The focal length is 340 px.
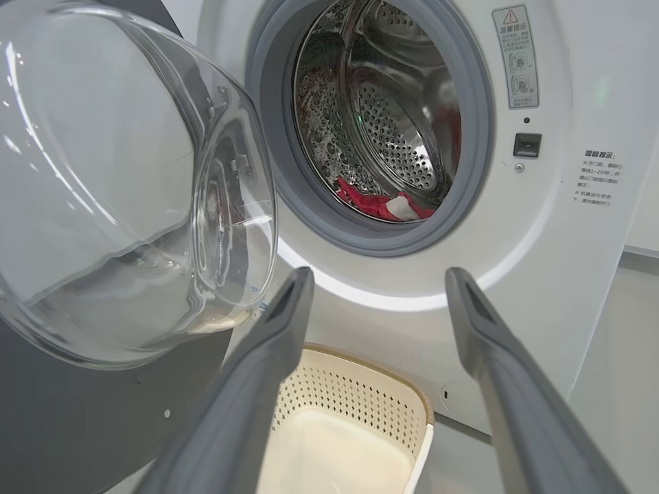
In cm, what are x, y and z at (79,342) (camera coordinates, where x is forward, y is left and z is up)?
(22.1, 15.8, -6.1)

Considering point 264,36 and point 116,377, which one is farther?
point 264,36

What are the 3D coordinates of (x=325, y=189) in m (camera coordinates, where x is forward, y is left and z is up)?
(0.531, 0.006, 0.090)

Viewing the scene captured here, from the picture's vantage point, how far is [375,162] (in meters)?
0.779

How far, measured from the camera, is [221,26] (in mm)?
425

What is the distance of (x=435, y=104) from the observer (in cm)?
67.1

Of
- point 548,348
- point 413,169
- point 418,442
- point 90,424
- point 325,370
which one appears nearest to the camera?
point 90,424

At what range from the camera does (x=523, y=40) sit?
0.252m

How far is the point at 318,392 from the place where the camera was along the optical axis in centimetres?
54.5

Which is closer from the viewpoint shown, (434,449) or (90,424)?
(90,424)

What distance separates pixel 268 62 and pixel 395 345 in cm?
40.5

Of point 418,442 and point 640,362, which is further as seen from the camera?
point 640,362

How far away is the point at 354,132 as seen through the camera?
0.778m

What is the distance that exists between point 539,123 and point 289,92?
34.2 cm

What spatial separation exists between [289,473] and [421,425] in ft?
0.710

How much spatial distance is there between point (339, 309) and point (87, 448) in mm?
334

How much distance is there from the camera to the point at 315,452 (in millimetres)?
500

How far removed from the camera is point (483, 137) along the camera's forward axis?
30.0 centimetres

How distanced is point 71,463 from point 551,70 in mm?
446

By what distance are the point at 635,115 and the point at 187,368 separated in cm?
43.2

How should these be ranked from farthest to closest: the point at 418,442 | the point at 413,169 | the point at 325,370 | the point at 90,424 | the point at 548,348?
the point at 413,169 > the point at 325,370 > the point at 418,442 > the point at 548,348 > the point at 90,424

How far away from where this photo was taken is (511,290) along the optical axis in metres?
0.333

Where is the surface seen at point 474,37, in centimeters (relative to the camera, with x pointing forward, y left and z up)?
(27.6, -12.0, 17.5)
